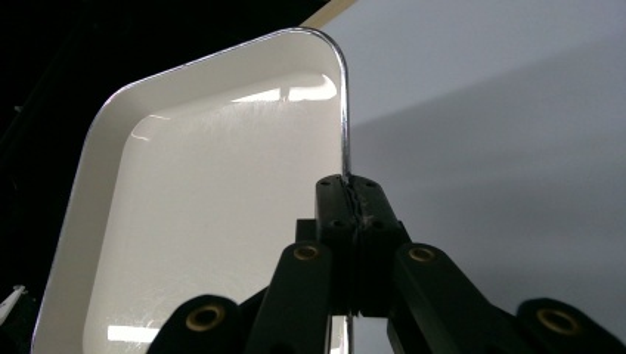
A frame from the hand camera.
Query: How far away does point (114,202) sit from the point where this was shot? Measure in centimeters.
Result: Point (114,202) sits about 24.6 centimeters away.
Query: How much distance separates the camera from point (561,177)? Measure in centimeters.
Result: It's 16.9 centimeters away.
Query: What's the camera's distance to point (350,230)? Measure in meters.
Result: It's 0.078 meters away.
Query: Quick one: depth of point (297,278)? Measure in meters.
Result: Somewhere near 0.062 meters.
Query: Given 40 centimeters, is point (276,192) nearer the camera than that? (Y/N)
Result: Y
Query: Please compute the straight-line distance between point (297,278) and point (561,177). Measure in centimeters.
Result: roughly 17.3 centimeters
